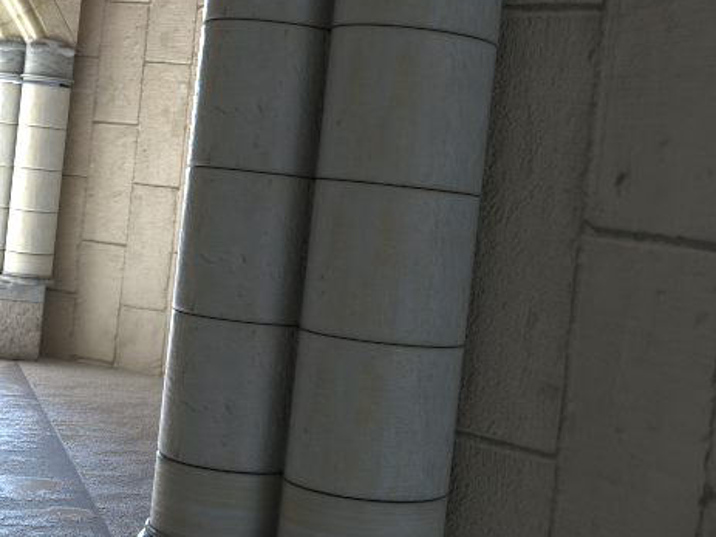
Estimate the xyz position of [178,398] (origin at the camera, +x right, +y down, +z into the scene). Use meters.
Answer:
(-0.28, 0.20, 2.16)

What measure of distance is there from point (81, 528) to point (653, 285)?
2528 millimetres

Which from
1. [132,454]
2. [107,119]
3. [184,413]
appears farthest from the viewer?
[107,119]

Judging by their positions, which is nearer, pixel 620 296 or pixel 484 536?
pixel 620 296

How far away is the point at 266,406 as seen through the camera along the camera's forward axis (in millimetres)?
2128

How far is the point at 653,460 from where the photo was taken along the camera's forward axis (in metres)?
1.96

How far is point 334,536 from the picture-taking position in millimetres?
2030

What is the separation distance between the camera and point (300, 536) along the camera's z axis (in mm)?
2060

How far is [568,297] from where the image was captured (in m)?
2.07

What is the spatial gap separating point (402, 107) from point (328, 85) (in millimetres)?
143

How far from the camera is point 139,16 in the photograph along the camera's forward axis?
7.62 m

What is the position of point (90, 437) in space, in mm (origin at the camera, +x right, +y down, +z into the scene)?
(-1070, 674, 5505)

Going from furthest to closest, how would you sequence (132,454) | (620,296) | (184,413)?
1. (132,454)
2. (184,413)
3. (620,296)

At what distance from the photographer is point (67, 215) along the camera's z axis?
782 cm

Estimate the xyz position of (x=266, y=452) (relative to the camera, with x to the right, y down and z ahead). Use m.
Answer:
(-0.14, 0.29, 2.13)

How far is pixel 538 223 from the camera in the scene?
2.11 metres

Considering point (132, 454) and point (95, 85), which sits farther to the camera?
point (95, 85)

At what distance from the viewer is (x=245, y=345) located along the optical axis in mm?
2115

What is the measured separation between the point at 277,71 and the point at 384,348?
1.50 ft

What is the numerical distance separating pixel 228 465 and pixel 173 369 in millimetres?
179

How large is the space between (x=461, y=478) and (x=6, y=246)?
5796 millimetres

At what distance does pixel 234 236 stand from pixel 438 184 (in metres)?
0.33
